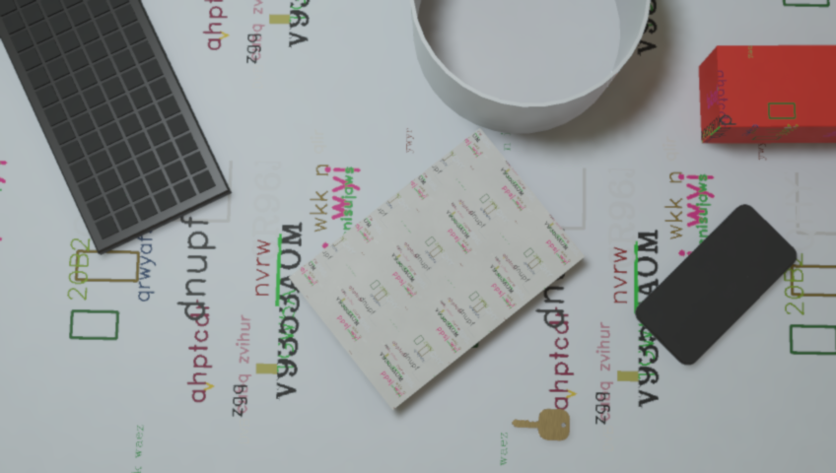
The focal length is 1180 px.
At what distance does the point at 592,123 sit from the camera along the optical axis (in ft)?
3.54

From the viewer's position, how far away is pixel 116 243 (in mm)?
1050

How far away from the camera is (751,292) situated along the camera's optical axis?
1.05 m

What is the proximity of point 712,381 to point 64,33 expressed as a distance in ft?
2.18

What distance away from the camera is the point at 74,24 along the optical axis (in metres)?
1.07

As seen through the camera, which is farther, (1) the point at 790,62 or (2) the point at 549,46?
(2) the point at 549,46

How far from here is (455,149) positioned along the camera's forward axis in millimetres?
1052

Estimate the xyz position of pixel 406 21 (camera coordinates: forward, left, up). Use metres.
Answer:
(1.090, 0.010, 0.200)

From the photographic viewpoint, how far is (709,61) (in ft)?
3.43

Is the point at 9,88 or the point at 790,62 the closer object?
the point at 790,62

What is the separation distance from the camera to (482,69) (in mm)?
1081

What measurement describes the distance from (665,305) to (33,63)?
24.04 inches

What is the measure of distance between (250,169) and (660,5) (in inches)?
16.06

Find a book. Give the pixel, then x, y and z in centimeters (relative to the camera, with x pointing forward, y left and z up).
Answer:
(436, 268), at (103.8, -1.6, -2.8)

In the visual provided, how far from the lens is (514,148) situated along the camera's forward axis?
1.07 m

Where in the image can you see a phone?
(716, 285)

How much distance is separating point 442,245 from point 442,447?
179mm

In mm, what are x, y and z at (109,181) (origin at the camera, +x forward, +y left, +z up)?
(1053, 276, 49)
